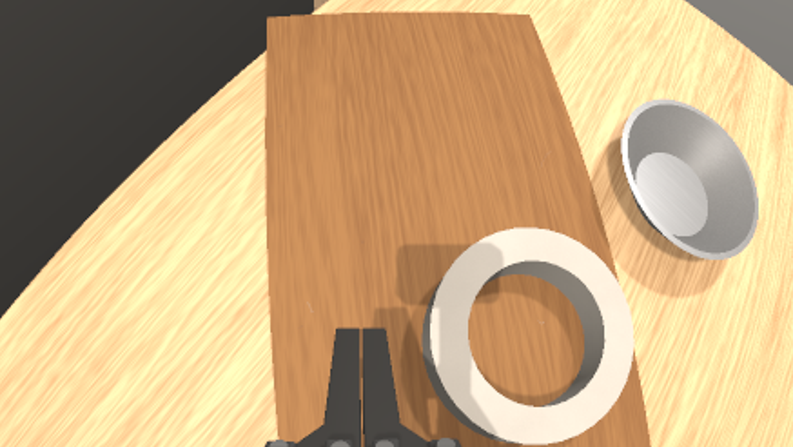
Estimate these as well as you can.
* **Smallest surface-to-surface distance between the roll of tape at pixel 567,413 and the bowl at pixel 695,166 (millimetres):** 42
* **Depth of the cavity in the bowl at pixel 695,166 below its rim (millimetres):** 28
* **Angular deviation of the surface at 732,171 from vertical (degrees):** 38
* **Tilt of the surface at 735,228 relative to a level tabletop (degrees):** 52
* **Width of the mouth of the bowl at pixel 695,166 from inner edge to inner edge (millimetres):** 110
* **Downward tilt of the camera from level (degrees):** 66
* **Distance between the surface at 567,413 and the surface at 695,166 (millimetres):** 213
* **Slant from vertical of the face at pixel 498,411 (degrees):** 90
